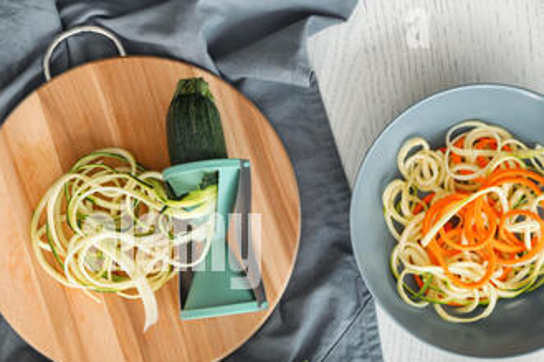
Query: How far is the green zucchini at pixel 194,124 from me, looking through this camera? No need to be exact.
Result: 75 cm
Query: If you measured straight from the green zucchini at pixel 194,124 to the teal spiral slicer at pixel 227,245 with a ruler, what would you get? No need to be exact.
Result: 11 cm
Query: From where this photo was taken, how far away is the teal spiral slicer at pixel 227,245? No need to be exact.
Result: 78 cm
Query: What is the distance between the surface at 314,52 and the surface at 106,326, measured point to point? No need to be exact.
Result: 32 cm
